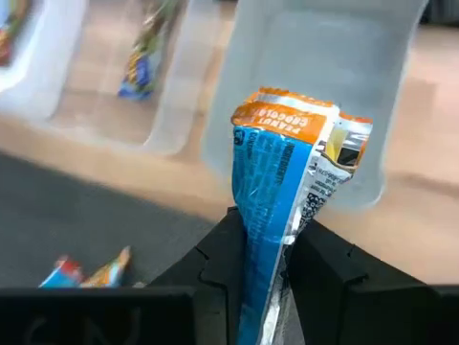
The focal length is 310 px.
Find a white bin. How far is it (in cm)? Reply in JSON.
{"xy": [322, 48], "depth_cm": 30.8}
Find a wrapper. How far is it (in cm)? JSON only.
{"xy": [295, 130], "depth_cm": 7.9}
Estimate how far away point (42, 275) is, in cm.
35.3
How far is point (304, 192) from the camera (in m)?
0.078
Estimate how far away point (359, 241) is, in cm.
28.5
